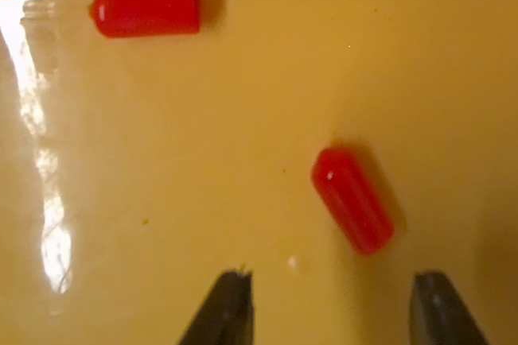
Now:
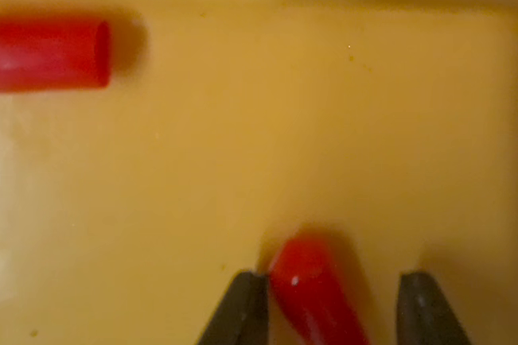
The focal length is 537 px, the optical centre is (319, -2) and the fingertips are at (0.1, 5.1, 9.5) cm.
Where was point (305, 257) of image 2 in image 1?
[337, 159]
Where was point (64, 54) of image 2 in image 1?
[168, 7]
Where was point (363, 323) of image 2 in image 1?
[387, 212]
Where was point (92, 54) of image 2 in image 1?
[188, 7]
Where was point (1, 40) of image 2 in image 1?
out of view
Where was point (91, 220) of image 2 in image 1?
[186, 137]
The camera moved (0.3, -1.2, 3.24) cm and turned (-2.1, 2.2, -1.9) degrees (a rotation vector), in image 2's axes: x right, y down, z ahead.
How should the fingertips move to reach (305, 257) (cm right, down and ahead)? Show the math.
Match in image 1: (337, 159)
Lens distortion: small
With the camera's turn undone = (337, 159) rotated by (2.1, -2.2, 1.9) degrees = (311, 138)
Disparity in y = 138 - 257 = -119 px
Pixels from centre = 138 - (-2) = 140 px
Depth = (focal length · move down - pixels from centre · move ahead) / disparity = (537 · (-1.2) - 140 · 3.24) / (-119) = (-644.4 - 453.6) / (-119) = -1098 / (-119) = 9.2 cm
Right of the camera ≈ -0.3 cm
Down from the camera ≈ 4.2 cm
Offset = (right, down, depth) - fingertips = (-0.3, 4.2, 9.2) - (0.1, 5.1, 9.5) = (-0.4, -0.9, -0.3) cm
Would closing now pinch that exact spot? yes
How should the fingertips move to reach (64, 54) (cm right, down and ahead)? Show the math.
Match in image 1: (168, 7)
Lens distortion: small
With the camera's turn undone = (168, 7) rotated by (2.1, -2.2, 1.9) degrees = (146, -18)
Disparity in x = 146 - 64 = 82 px
Pixels from centre = 146 - 319 = -173 px
Depth = (focal length · move right - pixels from centre · move ahead) / disparity = (537 · 0.3 - (-173) · 3.24) / 82 = (161.1 - (-560.52)) / 82 = 721.62 / 82 = 8.8 cm
Right of the camera = (x - centre x) · depth / focal length = (64 - 319) · 8.8 / 537 = -4.2 cm
Down from the camera = (y - centre y) · depth / focal length = (54 - (-2)) · 8.8 / 537 = 0.9 cm
Offset = (right, down, depth) - fingertips = (-4.2, 0.9, 8.8) - (0.1, 5.1, 9.5) = (-4.3, -4.2, -0.7) cm
Would closing now pinch that exact spot? no
